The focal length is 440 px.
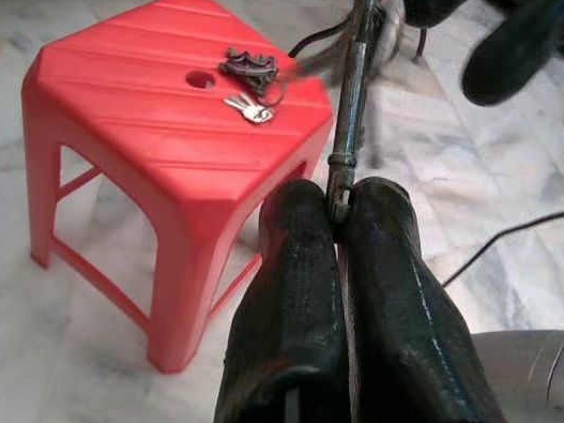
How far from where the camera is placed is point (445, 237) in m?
1.08

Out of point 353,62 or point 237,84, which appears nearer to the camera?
point 353,62

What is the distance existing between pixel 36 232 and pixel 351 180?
0.68m

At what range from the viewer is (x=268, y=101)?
0.51 m

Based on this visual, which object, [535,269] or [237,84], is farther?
[535,269]

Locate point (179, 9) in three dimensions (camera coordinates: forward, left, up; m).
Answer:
(0.563, 0.134, 0.265)

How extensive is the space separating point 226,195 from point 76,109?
0.17 metres

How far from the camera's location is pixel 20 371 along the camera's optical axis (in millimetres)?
704

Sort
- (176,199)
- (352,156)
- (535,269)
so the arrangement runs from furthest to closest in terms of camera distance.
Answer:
(535,269) → (176,199) → (352,156)

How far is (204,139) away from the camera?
45.3cm

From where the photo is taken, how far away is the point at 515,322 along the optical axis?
1.00m

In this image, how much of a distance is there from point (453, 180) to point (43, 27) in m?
1.13

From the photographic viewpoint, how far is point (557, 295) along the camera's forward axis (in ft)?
3.58

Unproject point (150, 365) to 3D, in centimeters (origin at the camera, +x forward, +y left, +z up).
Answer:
(74.9, 22.1, -26.0)

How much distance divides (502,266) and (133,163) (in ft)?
3.25

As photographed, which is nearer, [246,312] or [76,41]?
[246,312]

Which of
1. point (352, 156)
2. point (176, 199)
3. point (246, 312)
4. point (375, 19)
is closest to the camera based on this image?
point (246, 312)

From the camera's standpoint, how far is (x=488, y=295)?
3.366 feet

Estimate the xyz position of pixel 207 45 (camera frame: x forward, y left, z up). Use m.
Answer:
(0.536, 0.093, 0.206)

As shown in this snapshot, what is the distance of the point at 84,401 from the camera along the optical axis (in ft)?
2.31

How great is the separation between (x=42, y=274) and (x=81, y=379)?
19.9 cm

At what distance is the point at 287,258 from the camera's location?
7.0cm

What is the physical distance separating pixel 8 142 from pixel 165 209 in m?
0.67
